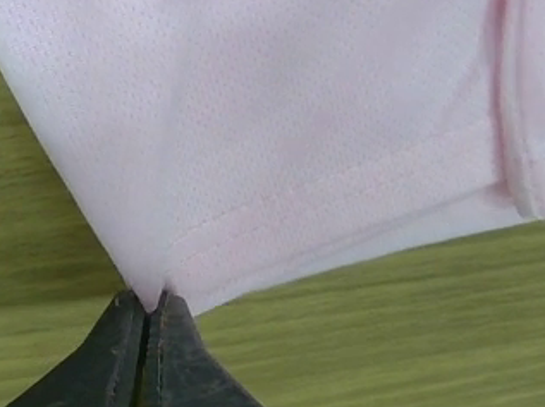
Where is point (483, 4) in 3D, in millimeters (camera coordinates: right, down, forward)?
(42, -40, 143)

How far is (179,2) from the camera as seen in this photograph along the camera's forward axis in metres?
0.123

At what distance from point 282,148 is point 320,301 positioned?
0.048 meters

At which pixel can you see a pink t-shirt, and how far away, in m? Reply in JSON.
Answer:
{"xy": [312, 69], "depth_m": 0.138}

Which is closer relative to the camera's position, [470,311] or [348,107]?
[348,107]

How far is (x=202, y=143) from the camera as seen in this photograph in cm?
13.9

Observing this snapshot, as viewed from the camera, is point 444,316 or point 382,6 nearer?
point 382,6

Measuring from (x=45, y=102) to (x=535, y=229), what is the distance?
12.6cm

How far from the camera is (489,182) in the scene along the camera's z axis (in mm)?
164

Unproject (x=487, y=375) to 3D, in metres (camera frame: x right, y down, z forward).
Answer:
(0.063, 0.051, 0.207)

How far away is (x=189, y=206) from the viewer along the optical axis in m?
0.145

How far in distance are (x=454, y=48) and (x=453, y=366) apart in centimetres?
9.8

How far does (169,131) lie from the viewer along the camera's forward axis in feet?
0.441

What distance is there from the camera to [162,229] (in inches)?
5.67

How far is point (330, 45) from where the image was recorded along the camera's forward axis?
0.137m

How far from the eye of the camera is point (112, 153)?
0.433 feet

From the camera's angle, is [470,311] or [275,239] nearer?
[275,239]
